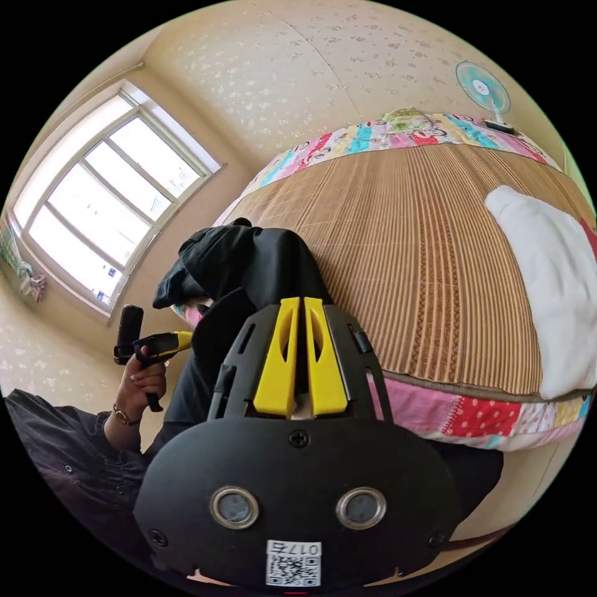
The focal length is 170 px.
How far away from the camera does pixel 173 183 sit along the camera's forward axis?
45.03 inches

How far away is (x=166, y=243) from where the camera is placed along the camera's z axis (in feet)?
3.81

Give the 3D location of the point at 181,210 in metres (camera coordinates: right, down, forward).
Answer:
(-1.027, -0.818, 1.183)

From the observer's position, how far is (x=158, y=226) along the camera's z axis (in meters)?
1.12

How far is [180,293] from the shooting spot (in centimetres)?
58.7

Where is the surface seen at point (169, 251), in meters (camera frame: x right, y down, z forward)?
(-1.098, -0.445, 1.187)

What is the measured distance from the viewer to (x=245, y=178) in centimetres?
147.0

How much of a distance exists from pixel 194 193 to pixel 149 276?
83.3 cm

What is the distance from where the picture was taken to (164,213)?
113.9 centimetres

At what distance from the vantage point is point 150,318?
117.5cm

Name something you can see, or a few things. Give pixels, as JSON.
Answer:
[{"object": "white folded cloth", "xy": [548, 279]}, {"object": "fan", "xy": [484, 86]}, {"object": "bed", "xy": [435, 260]}]

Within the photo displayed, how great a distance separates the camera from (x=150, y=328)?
1190 millimetres
